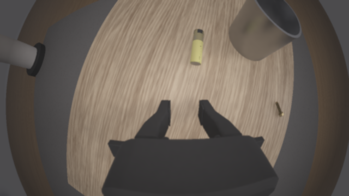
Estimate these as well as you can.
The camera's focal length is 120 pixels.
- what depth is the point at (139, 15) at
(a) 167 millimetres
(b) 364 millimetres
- (a)
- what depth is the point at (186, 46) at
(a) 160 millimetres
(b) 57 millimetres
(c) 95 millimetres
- (a)
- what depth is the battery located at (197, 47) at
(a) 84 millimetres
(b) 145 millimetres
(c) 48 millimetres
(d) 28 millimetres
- (b)
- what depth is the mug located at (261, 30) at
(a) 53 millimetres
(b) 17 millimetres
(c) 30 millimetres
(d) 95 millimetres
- (d)
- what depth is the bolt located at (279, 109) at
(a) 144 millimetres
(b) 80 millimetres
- (a)
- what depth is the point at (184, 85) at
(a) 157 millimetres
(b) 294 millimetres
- (a)
